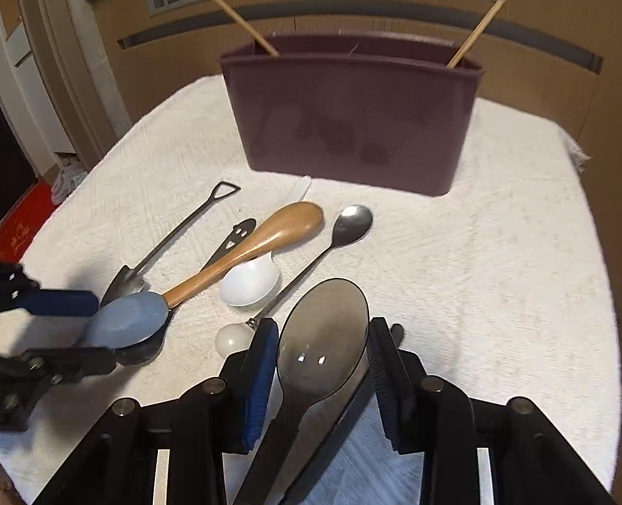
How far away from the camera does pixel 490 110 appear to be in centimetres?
31.5

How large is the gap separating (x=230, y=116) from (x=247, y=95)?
154mm

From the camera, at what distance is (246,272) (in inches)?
7.70

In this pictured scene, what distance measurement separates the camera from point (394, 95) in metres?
0.17

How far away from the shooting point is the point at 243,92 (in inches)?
7.96

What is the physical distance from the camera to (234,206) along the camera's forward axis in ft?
0.79

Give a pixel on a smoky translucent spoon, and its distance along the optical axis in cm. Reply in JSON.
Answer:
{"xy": [323, 337], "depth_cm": 12.0}

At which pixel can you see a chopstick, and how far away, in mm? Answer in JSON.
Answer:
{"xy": [243, 23], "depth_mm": 215}

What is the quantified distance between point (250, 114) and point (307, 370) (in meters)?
0.19

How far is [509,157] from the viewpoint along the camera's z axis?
251 mm

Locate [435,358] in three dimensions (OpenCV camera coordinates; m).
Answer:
(0.067, 0.058, 0.150)

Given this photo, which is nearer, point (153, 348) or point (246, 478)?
point (246, 478)

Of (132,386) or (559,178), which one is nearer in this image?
(132,386)

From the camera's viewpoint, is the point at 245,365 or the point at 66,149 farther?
the point at 66,149

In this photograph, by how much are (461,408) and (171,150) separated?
0.35 metres

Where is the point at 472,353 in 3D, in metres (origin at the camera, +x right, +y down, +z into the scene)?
(0.089, 0.056, 0.148)

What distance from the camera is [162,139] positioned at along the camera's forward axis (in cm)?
33.0

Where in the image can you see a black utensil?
(395, 331)

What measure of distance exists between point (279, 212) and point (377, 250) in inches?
2.77

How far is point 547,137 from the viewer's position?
0.901 feet

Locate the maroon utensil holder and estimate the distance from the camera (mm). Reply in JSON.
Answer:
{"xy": [354, 115], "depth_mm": 193}
